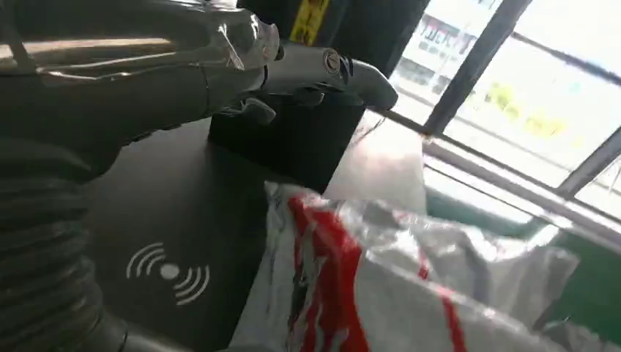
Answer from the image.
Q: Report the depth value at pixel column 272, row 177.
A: 38 cm
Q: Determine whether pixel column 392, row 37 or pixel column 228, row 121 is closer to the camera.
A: pixel column 392, row 37
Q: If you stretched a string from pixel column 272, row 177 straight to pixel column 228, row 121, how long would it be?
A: 8 cm
